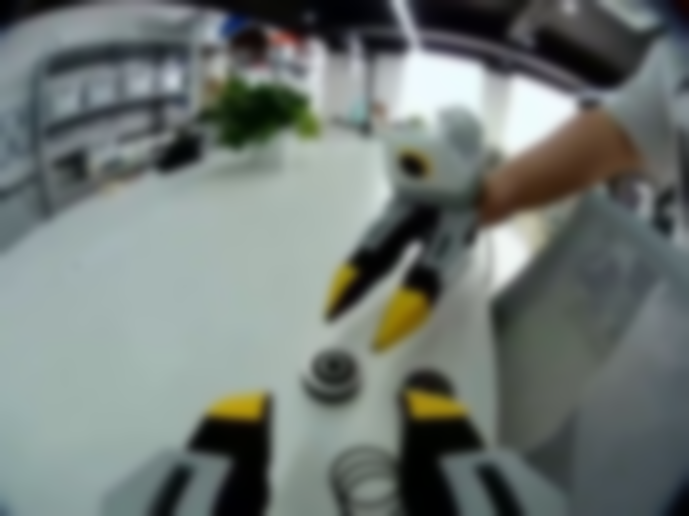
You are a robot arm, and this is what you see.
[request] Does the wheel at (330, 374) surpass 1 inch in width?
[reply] yep
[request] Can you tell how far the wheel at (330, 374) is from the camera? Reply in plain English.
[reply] I'd say 6.9 inches.
